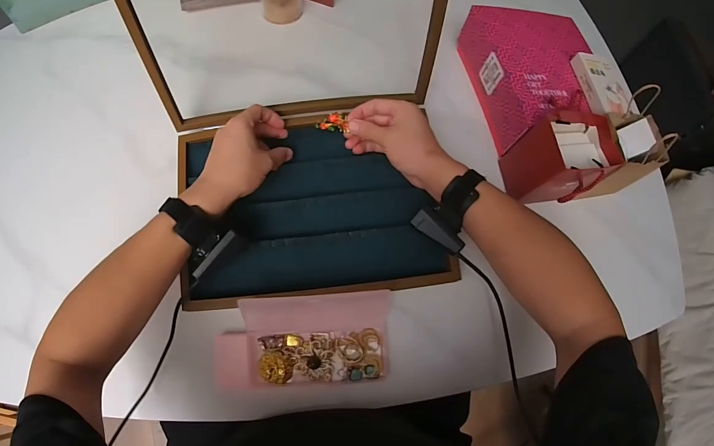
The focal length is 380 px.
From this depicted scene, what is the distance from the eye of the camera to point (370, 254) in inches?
18.20

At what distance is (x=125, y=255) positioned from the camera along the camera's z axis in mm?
312

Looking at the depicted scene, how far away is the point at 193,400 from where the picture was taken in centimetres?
40.6

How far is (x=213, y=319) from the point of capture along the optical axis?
42.6cm

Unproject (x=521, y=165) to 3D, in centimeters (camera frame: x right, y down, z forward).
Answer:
(23.2, -8.0, 48.5)

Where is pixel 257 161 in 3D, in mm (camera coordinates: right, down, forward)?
(-110, -70, 410)

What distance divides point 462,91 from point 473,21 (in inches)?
4.63

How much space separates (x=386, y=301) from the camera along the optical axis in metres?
0.464

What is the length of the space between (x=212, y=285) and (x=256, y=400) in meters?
0.156

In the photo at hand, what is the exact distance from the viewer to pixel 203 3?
0.552 meters

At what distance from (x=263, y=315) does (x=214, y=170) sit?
0.184m

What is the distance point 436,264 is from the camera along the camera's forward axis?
466mm

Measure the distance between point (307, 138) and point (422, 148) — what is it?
0.522 feet

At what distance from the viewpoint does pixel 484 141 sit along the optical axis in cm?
55.8

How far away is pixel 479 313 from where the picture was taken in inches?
19.40

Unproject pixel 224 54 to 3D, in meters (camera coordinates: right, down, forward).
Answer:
(-0.205, -0.280, 0.546)

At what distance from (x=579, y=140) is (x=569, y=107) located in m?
0.048
